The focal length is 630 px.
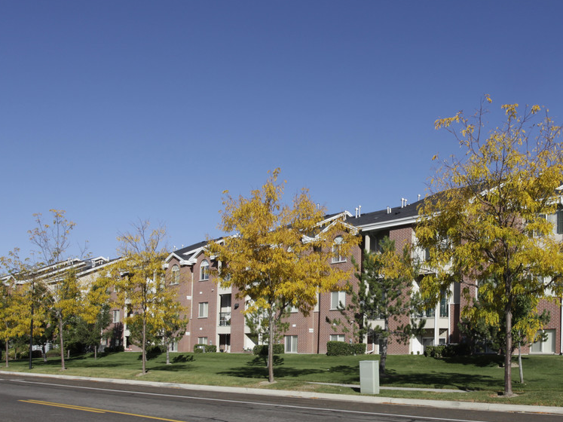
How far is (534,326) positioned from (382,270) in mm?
6172

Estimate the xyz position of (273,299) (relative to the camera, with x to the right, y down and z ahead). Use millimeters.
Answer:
(-289, 3503, 24850)

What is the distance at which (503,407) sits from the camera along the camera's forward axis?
15.7 m

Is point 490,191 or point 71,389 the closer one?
point 490,191

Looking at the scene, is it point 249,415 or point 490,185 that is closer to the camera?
point 249,415

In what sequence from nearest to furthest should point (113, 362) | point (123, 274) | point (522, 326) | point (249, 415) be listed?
point (249, 415) → point (522, 326) → point (123, 274) → point (113, 362)

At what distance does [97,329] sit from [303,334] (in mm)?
22251

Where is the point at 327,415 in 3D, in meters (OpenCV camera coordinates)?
(1.03, 4.58, 13.94)

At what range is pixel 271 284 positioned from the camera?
24561mm

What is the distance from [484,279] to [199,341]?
44664mm

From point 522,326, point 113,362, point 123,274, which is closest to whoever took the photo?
point 522,326

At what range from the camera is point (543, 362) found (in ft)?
103

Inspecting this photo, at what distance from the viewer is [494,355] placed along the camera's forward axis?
3533 centimetres

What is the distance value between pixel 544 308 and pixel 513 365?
6.39m

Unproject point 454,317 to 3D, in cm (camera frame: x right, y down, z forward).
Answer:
(1126, 693, 4022)

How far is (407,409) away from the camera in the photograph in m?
15.8

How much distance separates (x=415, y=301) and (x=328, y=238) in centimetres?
845

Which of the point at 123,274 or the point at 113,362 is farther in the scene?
the point at 113,362

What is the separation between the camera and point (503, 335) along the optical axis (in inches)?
1083

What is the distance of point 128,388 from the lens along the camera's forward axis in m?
24.3

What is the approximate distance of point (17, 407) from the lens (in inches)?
639

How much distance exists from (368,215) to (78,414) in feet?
123

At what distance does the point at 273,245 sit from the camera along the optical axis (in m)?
24.5
